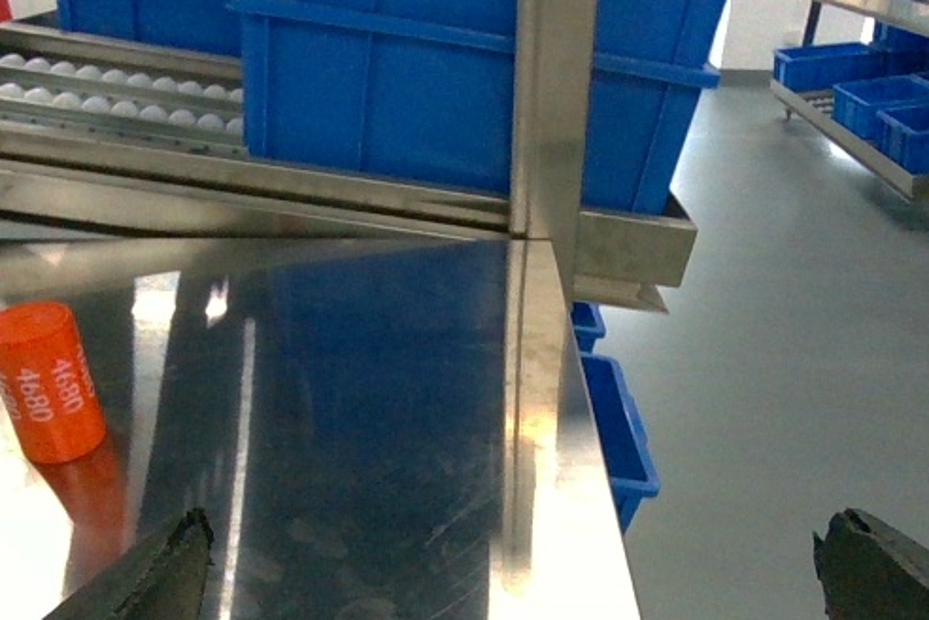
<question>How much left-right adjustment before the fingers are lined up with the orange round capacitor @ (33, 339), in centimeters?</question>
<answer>Left: 22.7 cm</answer>
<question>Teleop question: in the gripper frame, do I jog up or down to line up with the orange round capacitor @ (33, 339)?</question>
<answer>Down</answer>
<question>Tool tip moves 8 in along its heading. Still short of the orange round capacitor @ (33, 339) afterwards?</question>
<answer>Yes</answer>
